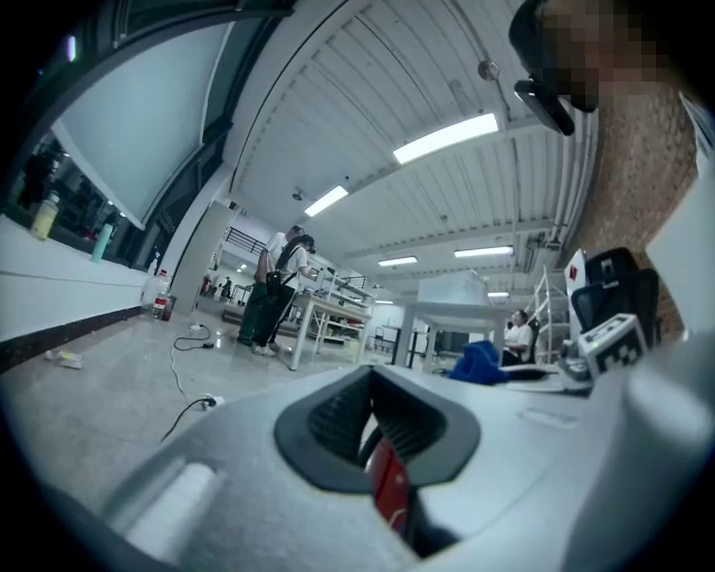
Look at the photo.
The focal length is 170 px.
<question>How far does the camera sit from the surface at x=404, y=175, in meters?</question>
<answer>Roughly 2.2 m.</answer>
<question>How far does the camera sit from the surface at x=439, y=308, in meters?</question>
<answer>Roughly 0.8 m.</answer>
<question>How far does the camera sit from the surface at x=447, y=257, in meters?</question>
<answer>Roughly 4.0 m.</answer>
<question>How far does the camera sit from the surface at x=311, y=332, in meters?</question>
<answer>Roughly 4.1 m.</answer>
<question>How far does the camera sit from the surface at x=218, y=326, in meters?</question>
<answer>Roughly 1.9 m.</answer>
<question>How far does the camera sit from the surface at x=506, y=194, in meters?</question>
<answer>Roughly 1.9 m.</answer>
